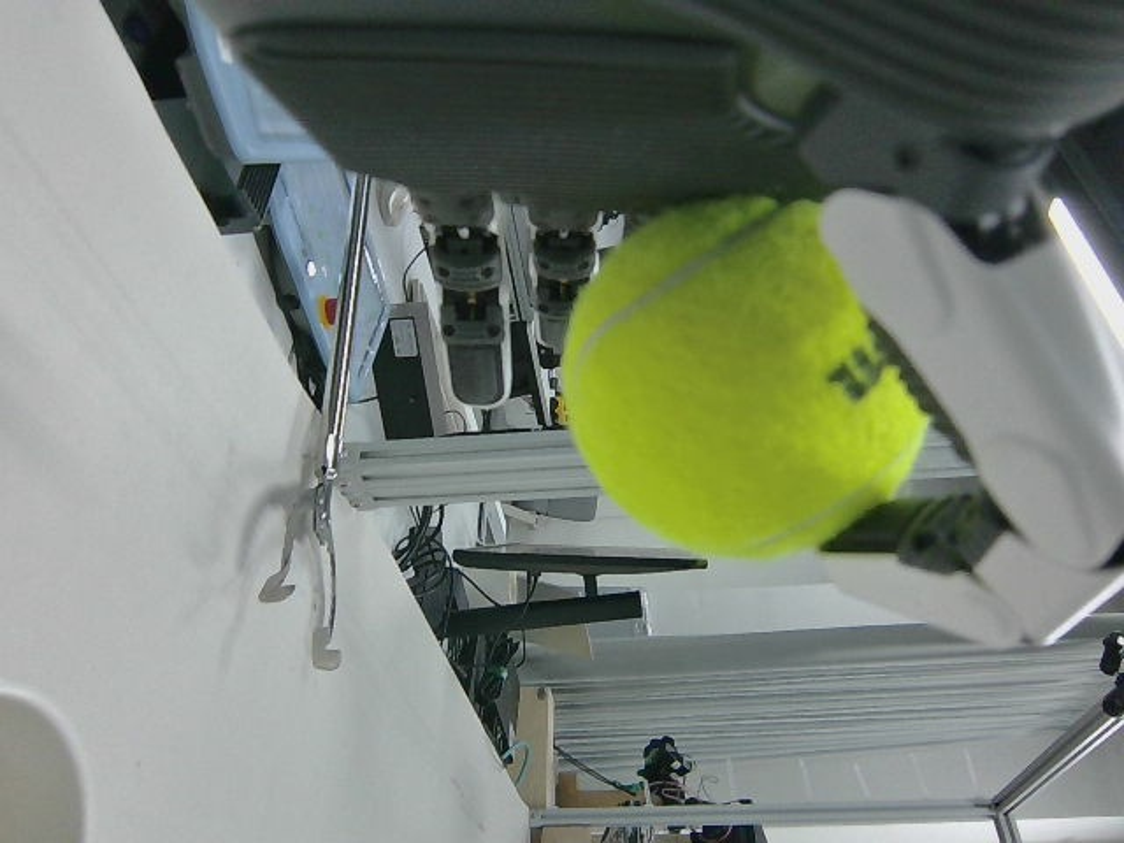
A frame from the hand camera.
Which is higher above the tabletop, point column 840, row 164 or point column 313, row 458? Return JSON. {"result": "point column 840, row 164"}
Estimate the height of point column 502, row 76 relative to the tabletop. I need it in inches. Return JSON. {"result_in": 10.0}
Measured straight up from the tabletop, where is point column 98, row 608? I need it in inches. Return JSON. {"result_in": 0.0}
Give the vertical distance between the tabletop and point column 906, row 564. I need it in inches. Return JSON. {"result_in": 11.9}
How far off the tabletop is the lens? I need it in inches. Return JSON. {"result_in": 10.4}
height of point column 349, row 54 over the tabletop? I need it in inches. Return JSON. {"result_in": 9.4}
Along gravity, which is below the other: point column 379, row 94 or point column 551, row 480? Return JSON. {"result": "point column 551, row 480"}
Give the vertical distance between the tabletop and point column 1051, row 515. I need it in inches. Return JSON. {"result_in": 12.3}
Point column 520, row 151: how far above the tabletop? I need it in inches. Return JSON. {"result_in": 10.0}
